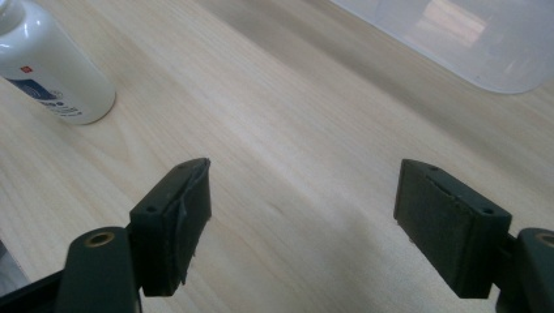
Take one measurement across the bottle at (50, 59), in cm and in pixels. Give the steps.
Real span ≈ 2.8 cm
Opposite edges: (18, 87), (72, 41)
Span in the image = √((72 − 18)² + (87 − 41)²) = 71 px
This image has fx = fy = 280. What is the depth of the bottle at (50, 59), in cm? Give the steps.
Depth = focal length × real span / span in the image = 280 × 2.8 / 71 = 11.0 cm
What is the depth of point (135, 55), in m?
0.166
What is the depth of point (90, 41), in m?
0.171
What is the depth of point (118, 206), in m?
0.133
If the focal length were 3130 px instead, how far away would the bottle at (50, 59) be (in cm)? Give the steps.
Depth = focal length × real span / span in the image = 3130 × 2.8 / 71 = 123.4 cm
